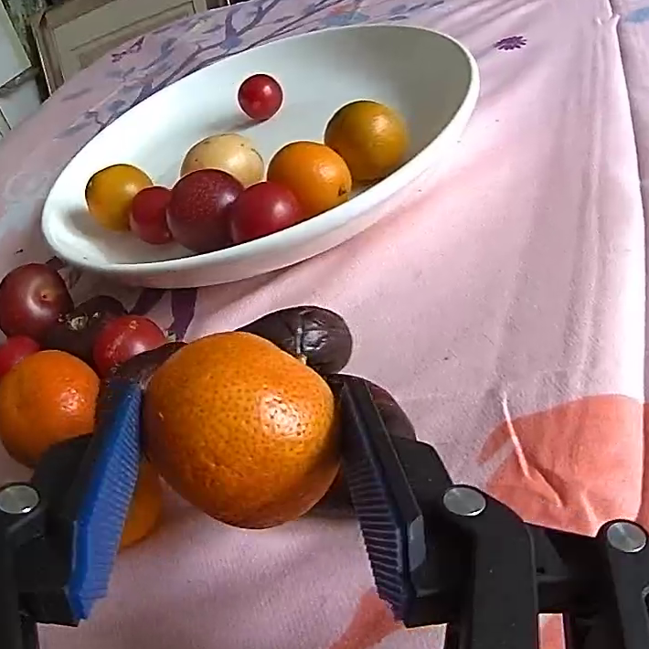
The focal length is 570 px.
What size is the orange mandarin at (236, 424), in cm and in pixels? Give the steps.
True span ≈ 4.4 cm
Edges: (164, 361), (322, 499)
Span in pixels = sqrt((322 - 164)^2 + (499 - 361)^2) = 210 px
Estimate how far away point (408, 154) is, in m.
0.266
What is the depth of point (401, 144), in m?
0.251
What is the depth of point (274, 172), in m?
0.246
